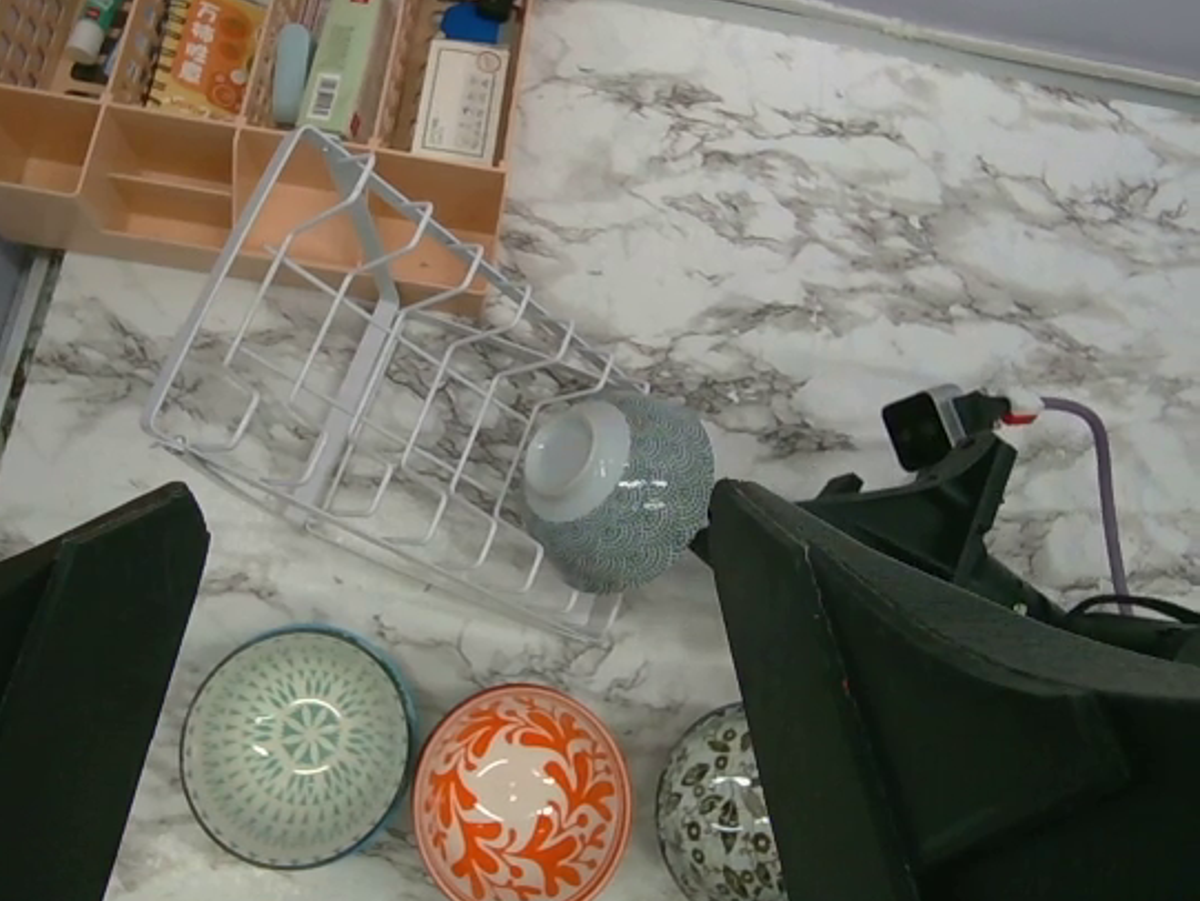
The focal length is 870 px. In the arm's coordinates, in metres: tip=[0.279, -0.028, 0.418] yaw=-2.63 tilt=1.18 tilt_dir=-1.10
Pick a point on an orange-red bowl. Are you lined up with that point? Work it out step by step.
Orange-red bowl: pixel (522, 795)
Spot straight below the gripper: (421, 616)
Gap right in the picture ≈ 0.057 m
Gap up in the picture ≈ -0.099 m
Picture right, in the arm's axes = (cos(yaw), sin(yaw)) = (cos(-2.63), sin(-2.63)) = (-0.872, -0.490)
Picture up, in the arm's axes = (-sin(yaw), cos(yaw)) = (0.490, -0.872)
Move = gap right · picture right + gap up · picture up = 0.057 · (-0.872, -0.490) + (-0.099) · (0.490, -0.872) = (-0.098, 0.058) m
New position = tip + move = (0.279, -0.028) + (-0.098, 0.058) = (0.181, 0.030) m
Distance to move = √((-0.098)² + 0.058²) = 0.114 m
Lined up (within 0.02 m)? 0.114 ≥ 0.02, so no
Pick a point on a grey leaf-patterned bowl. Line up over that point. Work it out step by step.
Grey leaf-patterned bowl: pixel (296, 744)
Spot straight below the gripper: (421, 616)
Gap right in the picture ≈ -0.071 m
Gap up in the picture ≈ -0.070 m
Picture right, in the arm's axes = (cos(yaw), sin(yaw)) = (cos(-2.63), sin(-2.63)) = (-0.872, -0.490)
Picture up, in the arm's axes = (-sin(yaw), cos(yaw)) = (0.490, -0.872)
Move = gap right · picture right + gap up · picture up = -0.071 · (-0.872, -0.490) + (-0.070) · (0.490, -0.872) = (0.028, 0.096) m
New position = tip + move = (0.279, -0.028) + (0.028, 0.096) = (0.307, 0.068) m
Distance to move = √(0.028² + 0.096²) = 0.100 m
Lined up already (within 0.02 m)? 0.100 ≥ 0.02, so no
